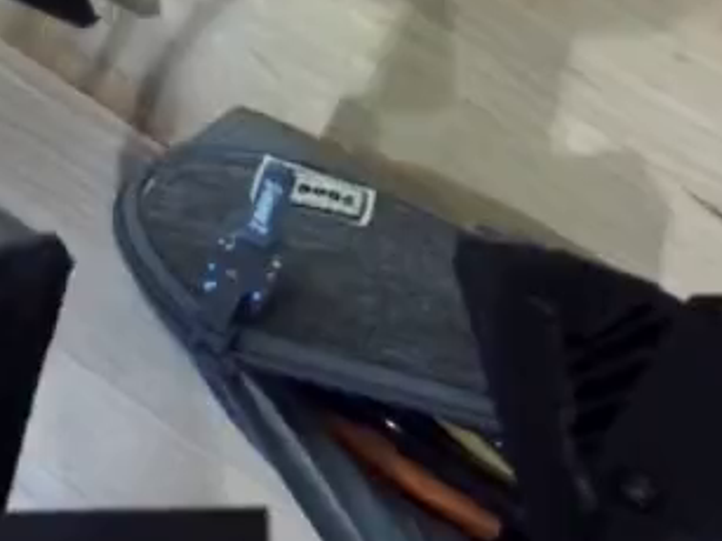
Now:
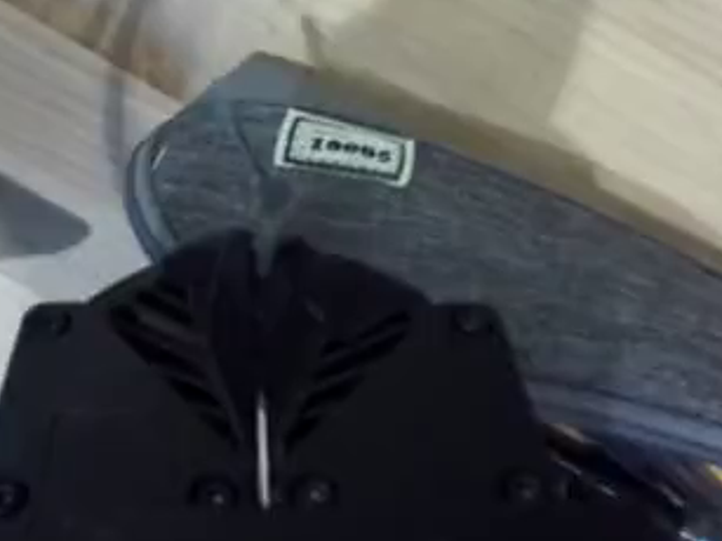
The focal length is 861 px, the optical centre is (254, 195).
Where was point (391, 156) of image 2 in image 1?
[354, 201]
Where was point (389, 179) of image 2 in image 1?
[351, 220]
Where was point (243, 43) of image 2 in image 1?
[229, 100]
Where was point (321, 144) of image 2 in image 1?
[292, 187]
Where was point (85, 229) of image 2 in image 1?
[70, 260]
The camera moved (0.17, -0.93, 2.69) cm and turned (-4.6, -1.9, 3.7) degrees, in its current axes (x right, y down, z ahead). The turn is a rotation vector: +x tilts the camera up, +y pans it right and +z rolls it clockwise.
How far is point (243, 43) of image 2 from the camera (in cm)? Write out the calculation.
Same point in image 1: (229, 100)
Lens distortion: small
Without the rotation = (229, 100) rotated by (4.6, 1.9, -3.7) degrees = (249, 30)
Disparity in y = 30 - 43 = -13 px
Pixels from centre = 30 - 195 = -165 px
Depth = (focal length · move down - pixels from centre · move ahead) / disparity = (861 · (-0.93) - (-165) · 2.69) / (-13) = (-800.73 - (-443.85)) / (-13) = -356.88 / (-13) = 27.5 cm
